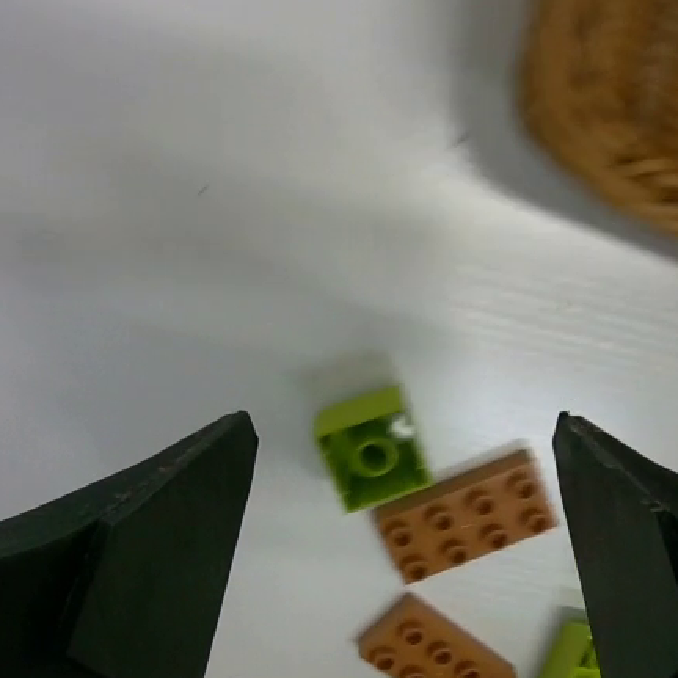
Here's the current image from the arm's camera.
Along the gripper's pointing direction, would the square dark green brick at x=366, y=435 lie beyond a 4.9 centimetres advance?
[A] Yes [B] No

B

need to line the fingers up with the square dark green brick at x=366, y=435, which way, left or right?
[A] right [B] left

B

